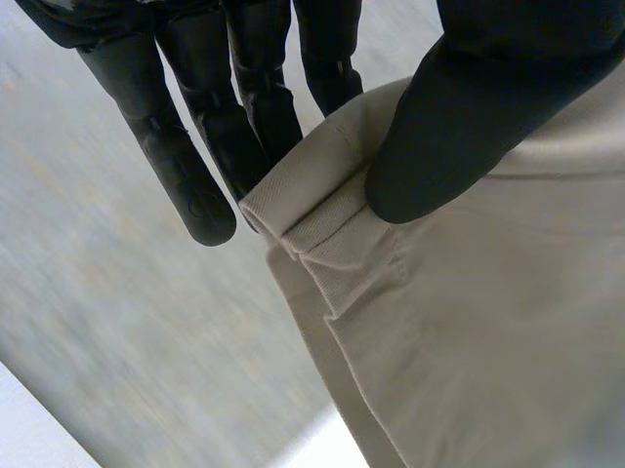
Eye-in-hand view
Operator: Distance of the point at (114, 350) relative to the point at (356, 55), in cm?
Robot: About 63.0 centimetres.
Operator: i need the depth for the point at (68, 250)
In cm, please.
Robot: About 58.7 centimetres.
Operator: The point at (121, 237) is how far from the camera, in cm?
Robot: About 59.8 centimetres.
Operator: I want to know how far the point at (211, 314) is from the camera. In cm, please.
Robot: About 60.9 centimetres.
